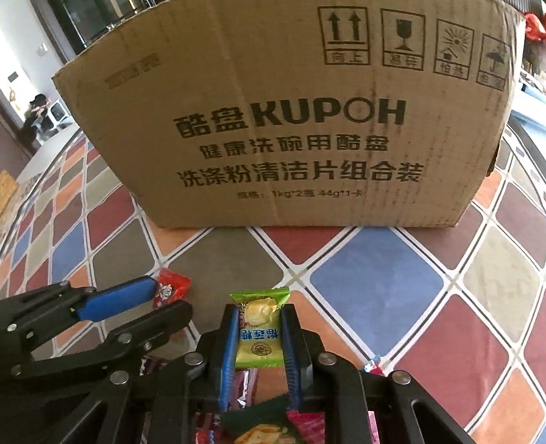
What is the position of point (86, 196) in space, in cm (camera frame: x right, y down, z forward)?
(-25.7, -4.2, 27.2)

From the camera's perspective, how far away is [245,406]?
0.336 ft

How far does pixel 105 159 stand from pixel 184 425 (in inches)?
5.82

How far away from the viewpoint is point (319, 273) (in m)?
0.150

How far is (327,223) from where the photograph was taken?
15.9 cm

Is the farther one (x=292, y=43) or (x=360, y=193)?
(x=360, y=193)

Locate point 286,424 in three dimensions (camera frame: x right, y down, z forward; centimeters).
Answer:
(0.8, 9.6, 9.0)

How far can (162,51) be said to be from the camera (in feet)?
0.243

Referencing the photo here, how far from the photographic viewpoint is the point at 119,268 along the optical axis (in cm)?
18.4

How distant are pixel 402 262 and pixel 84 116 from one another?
0.208 metres

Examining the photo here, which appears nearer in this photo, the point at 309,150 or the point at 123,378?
the point at 123,378

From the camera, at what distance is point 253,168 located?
0.414ft

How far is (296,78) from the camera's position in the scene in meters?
0.083

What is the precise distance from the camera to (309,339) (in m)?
0.084

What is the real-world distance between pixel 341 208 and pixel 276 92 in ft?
0.262

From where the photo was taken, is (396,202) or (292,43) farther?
(396,202)

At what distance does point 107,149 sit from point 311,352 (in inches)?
5.86
